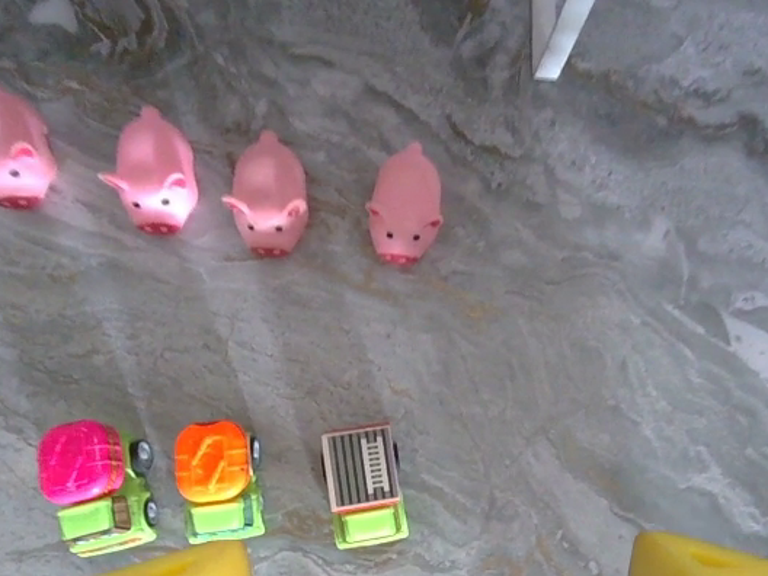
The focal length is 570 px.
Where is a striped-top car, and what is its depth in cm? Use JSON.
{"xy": [361, 461], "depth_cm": 21.0}
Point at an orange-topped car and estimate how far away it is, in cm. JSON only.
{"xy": [218, 454], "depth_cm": 20.6}
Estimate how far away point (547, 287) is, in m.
0.265
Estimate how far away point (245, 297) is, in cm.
25.2
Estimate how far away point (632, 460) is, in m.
0.257
